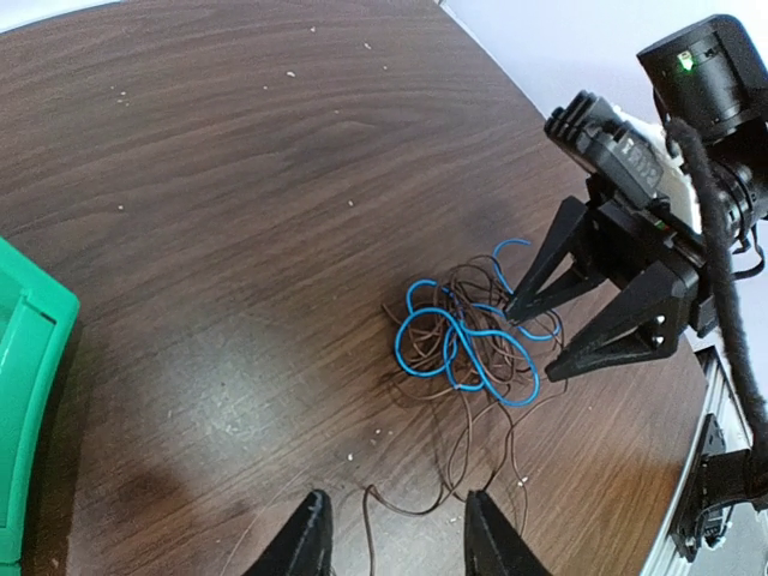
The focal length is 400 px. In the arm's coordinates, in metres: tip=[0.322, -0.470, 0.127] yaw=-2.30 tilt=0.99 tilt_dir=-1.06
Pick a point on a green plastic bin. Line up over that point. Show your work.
Green plastic bin: at (52, 309)
Going straight down, the gripper lands at: (296, 498)
Error right in the picture ≈ -0.127 m
Error up in the picture ≈ 0.058 m
Picture right, in the arm's axes = (cos(yaw), sin(yaw)) = (cos(-2.30), sin(-2.30)) = (-0.666, -0.746)
Picture up, in the arm's axes = (-sin(yaw), cos(yaw)) = (0.746, -0.666)
Move = error right × picture right + error up × picture up = -0.127 × (-0.666, -0.746) + 0.058 × (0.746, -0.666) = (0.128, 0.056) m
Target = tip + move = (0.322, -0.470) + (0.128, 0.056) = (0.450, -0.414) m
Length of the move = √(0.128² + 0.056²) = 0.140 m
Lined up to begin with (within 0.02 m)? 0.140 ≥ 0.02, so no
